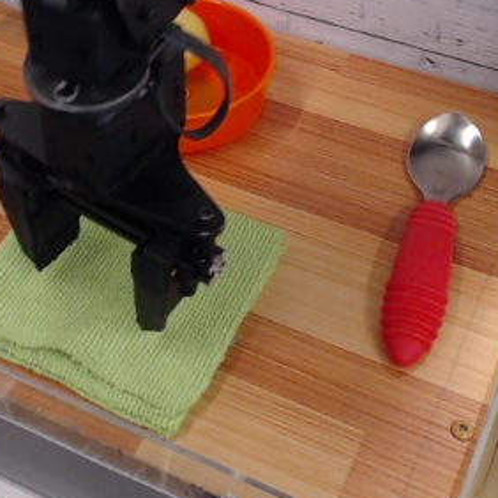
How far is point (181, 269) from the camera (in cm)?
36.9
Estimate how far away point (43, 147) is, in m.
0.377
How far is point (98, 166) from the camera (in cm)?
35.1
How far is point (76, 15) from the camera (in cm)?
30.9
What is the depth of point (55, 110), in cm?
33.0
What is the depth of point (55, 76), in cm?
33.3
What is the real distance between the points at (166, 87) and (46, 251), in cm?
9.9
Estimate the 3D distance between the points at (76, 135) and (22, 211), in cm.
6.2
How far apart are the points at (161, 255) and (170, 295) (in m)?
0.020
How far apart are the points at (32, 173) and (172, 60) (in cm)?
7.3
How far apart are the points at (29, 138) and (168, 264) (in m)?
0.068
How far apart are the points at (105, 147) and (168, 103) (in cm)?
3.4
